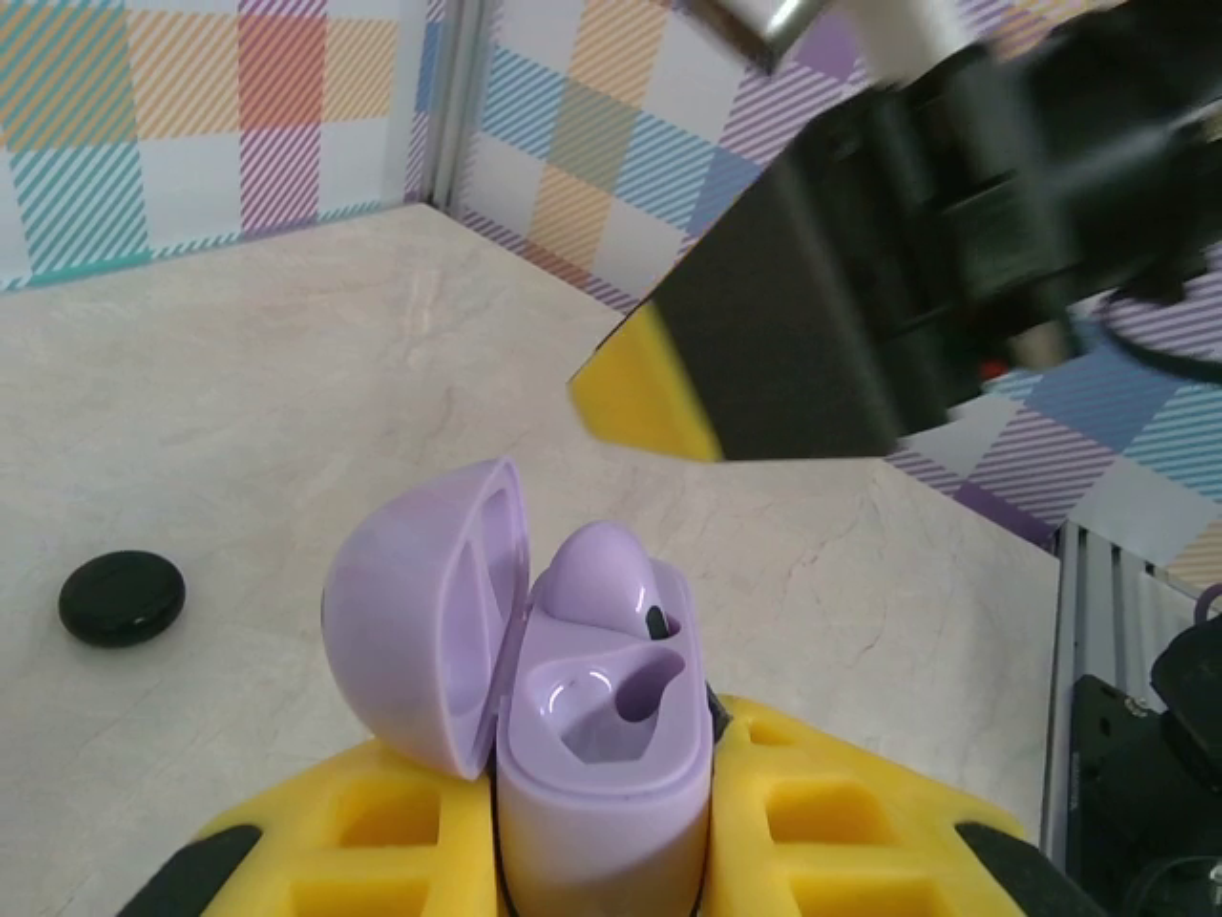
Edge to edge, the seated earbud seen at x=600, y=583 spans 0.5 inches.
The depth of the seated earbud seen at x=600, y=583 is 3.3 inches.
The lavender charging case seen at x=516, y=692 is at a depth of 2.8 inches.
